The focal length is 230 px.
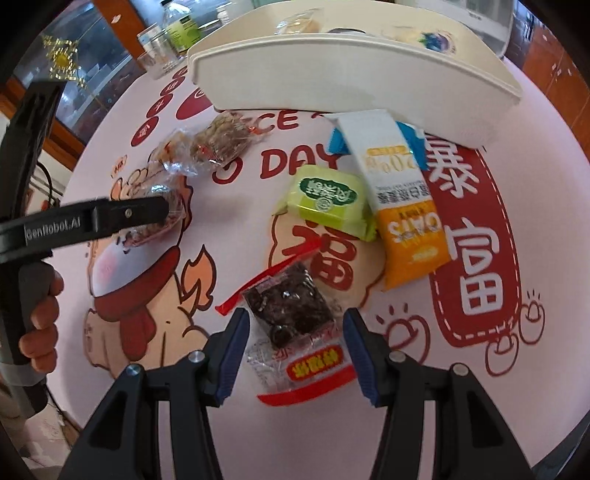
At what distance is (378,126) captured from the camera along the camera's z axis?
12.7 centimetres

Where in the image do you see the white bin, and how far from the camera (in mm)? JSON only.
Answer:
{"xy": [350, 85], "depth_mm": 141}

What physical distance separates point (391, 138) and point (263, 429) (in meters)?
0.215

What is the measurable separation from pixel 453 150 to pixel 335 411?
0.233 meters

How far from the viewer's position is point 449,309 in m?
0.122

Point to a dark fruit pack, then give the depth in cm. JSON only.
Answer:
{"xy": [291, 306], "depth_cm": 11.6}

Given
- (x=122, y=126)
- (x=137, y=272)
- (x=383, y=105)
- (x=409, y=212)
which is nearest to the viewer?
(x=409, y=212)

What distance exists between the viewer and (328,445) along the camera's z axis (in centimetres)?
10.9

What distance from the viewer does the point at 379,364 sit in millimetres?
71

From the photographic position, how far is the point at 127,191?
0.214 meters

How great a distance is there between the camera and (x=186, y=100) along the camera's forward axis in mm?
251

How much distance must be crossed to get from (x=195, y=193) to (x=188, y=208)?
16 millimetres

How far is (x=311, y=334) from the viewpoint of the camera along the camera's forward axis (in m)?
0.115

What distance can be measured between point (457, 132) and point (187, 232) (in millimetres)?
253

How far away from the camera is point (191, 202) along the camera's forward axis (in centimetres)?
18.3

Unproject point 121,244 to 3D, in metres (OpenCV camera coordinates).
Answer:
(-0.188, -0.010, 0.190)

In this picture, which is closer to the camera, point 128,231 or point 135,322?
point 135,322

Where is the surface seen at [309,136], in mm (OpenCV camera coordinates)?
(13, -104, 181)

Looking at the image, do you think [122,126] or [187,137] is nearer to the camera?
[187,137]
